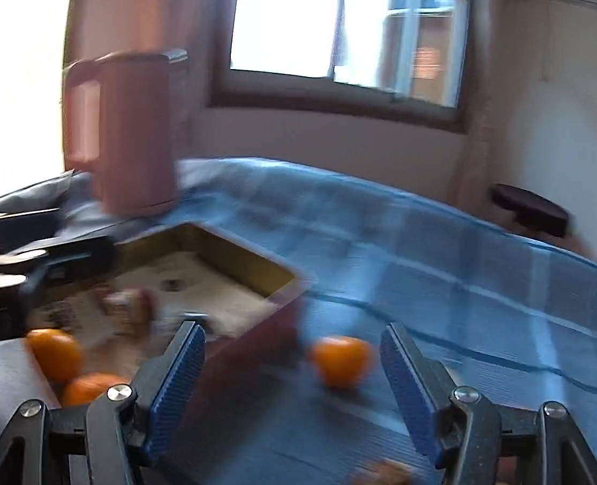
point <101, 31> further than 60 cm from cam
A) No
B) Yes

B

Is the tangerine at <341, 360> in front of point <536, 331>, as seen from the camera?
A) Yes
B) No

A

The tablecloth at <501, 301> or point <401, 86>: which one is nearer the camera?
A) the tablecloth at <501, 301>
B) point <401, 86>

A

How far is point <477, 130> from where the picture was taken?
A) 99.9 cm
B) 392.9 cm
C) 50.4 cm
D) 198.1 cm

D

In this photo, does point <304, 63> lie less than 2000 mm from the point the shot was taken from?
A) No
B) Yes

B

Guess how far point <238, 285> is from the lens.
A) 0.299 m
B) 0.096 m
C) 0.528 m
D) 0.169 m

A

